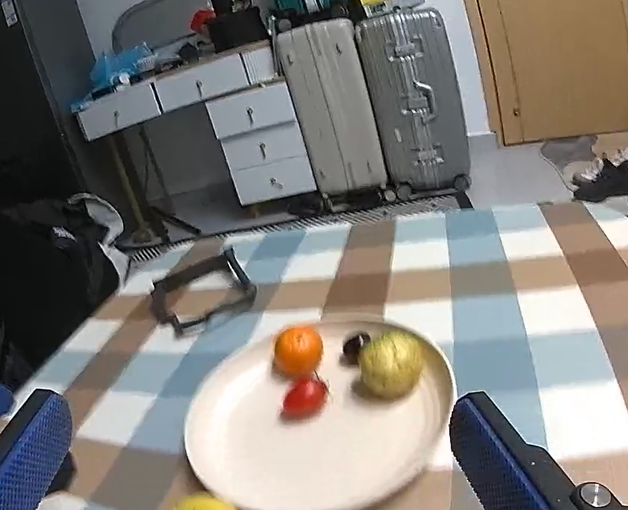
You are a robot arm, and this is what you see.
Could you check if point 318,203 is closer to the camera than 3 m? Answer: Yes
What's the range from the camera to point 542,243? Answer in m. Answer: Estimated at 0.495 m.
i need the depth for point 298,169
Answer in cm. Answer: About 214.9 cm from the camera.
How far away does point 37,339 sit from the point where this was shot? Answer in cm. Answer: Depth: 74.5 cm.
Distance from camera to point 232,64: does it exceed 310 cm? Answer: No
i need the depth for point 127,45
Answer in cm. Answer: About 229.0 cm.
